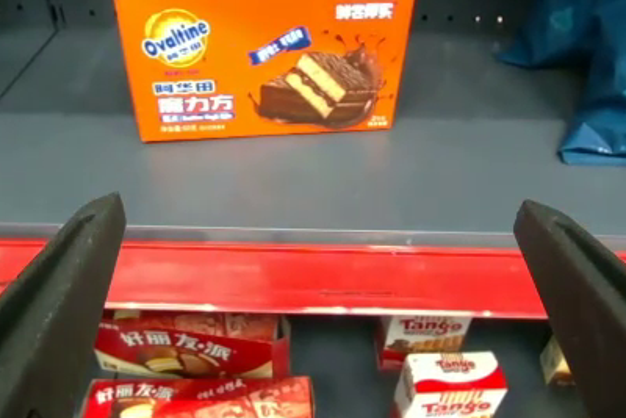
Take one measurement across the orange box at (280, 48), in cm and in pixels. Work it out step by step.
True span ≈ 18.2 cm
Opposite edges: (123, 56), (406, 42)
Span in the image = √((406 - 123)² + (56 - 42)²) = 283 px
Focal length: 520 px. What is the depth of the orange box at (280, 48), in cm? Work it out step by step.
Distance from the camera = focal length × true span / span in the image = 520 × 18.2 / 283 = 33.4 cm
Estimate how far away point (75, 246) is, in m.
0.101
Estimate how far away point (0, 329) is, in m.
0.081
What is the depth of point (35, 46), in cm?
47.1
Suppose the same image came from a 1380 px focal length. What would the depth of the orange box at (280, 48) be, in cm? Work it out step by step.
Distance from the camera = focal length × true span / span in the image = 1380 × 18.2 / 283 = 88.7 cm
